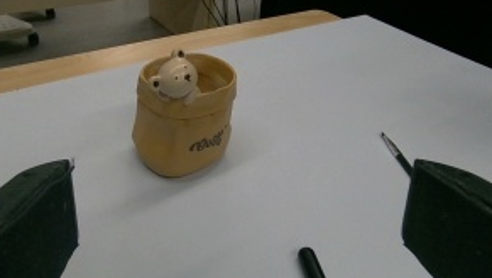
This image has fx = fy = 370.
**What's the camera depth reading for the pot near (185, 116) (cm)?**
27.0

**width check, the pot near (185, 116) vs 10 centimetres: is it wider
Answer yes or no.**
No.

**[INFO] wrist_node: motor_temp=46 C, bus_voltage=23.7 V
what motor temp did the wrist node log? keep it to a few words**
46 C

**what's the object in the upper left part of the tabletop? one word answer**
Pot

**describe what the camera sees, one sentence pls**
A tan sack-shaped pot with a small bear figure peeking over its rim stands on a white table, with a thin brush-like tool and a black-ended object nearby and dark gripper fingers at both sides.

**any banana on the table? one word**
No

